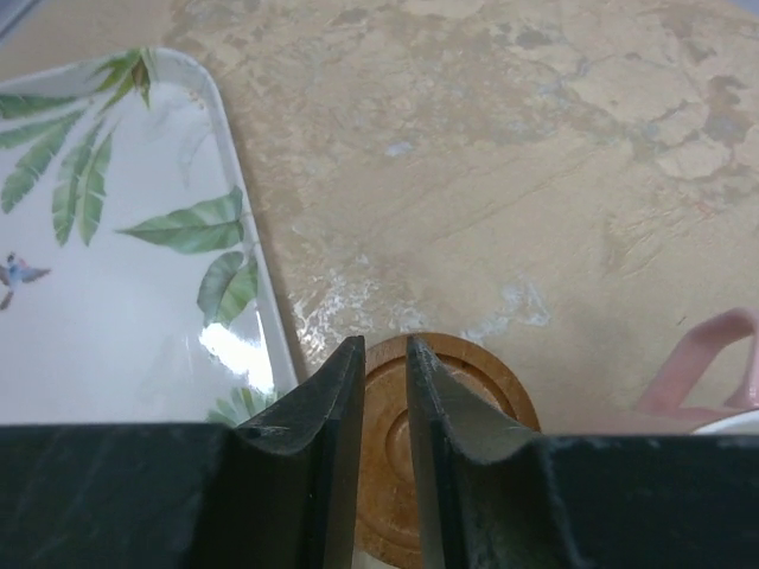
What is the current distance between the fingertips and the brown saucer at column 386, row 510?
Approximately 111 mm
